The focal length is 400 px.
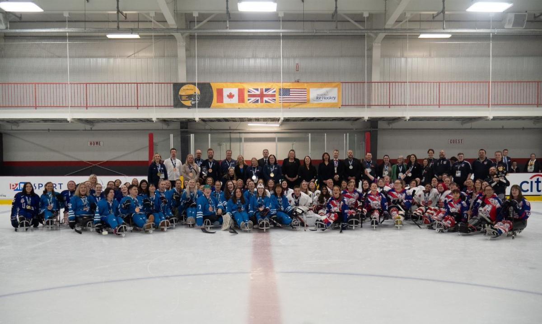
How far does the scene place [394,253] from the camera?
7141 mm

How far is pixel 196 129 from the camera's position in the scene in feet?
65.2

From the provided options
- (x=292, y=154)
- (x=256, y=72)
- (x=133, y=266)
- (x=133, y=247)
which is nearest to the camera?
(x=133, y=266)

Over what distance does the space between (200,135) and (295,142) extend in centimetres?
473

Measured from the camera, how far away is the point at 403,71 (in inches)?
776

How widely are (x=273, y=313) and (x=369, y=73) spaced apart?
1734cm

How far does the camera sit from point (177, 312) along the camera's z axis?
446 centimetres

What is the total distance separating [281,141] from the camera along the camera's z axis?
2000 centimetres

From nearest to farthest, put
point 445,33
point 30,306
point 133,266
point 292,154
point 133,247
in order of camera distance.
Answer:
point 30,306 → point 133,266 → point 133,247 → point 292,154 → point 445,33

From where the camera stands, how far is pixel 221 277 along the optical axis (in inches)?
225

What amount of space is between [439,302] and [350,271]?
1.51 m

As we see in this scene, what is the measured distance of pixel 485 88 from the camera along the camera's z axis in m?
19.3

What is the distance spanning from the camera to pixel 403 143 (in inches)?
795

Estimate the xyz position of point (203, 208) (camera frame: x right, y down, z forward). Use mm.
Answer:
(-1622, 1117, 9695)

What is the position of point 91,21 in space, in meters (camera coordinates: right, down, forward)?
(-8.75, -6.84, 19.73)

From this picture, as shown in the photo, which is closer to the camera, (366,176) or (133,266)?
(133,266)

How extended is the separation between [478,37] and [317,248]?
1694 cm

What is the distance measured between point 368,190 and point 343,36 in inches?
458

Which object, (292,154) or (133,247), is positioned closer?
(133,247)

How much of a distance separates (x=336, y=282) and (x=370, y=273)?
2.18ft

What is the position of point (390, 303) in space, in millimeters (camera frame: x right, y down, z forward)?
(1390, 1644, 4695)

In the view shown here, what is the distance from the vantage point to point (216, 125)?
1997 cm
